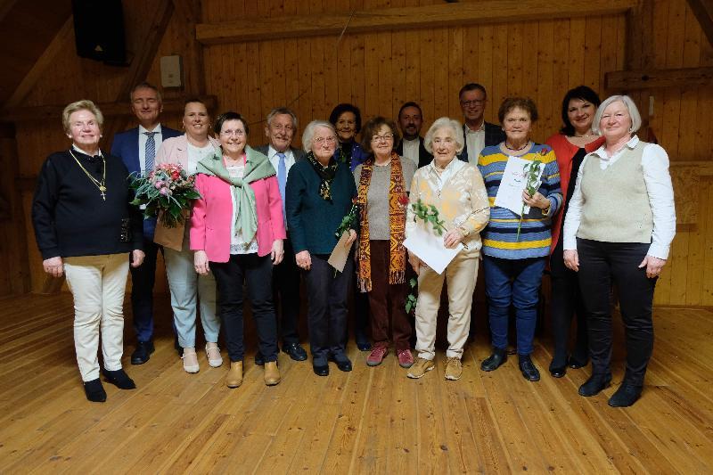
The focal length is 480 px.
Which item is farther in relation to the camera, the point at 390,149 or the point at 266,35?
the point at 266,35

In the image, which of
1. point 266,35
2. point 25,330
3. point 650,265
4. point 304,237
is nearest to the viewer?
point 650,265

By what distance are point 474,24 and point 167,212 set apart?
334cm

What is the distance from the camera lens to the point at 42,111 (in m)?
5.07

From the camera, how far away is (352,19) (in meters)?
4.47

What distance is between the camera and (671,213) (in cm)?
219

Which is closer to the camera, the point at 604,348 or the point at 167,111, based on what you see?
the point at 604,348

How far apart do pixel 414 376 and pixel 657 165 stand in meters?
1.65

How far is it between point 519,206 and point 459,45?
2.51 meters

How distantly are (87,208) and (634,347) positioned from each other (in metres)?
2.87

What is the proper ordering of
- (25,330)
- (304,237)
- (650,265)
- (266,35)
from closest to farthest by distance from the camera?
(650,265)
(304,237)
(25,330)
(266,35)

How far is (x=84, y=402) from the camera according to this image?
8.48ft

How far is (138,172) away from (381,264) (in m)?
1.56

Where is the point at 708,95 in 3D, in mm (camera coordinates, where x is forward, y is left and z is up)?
(4203, -3078, 1240)

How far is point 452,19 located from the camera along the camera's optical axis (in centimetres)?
434

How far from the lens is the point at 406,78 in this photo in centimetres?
461

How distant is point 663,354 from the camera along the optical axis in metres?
3.17

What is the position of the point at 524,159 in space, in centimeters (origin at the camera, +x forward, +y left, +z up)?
(261, -91, 43)

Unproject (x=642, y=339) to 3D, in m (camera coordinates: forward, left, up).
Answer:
(2.40, -1.43, -0.51)

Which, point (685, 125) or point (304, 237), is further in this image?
point (685, 125)

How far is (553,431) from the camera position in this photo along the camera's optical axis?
2.19m

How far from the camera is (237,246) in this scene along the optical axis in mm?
2623

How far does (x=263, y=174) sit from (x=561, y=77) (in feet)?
10.4
